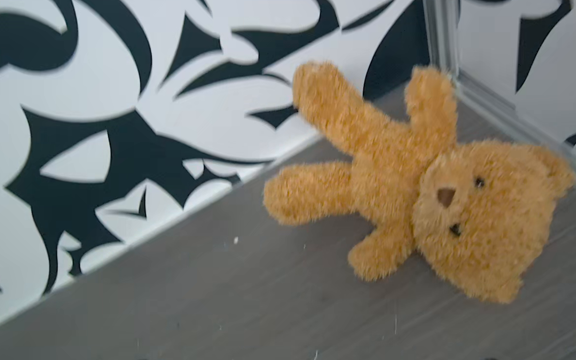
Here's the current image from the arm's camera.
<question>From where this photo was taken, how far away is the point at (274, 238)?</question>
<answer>46.8 centimetres</answer>
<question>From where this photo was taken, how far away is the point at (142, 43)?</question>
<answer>47.3 centimetres</answer>
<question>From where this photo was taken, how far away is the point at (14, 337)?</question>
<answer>57.8 centimetres</answer>
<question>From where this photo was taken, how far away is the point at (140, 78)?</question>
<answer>49.7 centimetres</answer>
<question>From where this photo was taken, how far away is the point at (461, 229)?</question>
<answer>27.6 centimetres</answer>
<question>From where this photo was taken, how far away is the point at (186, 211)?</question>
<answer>62.7 centimetres</answer>
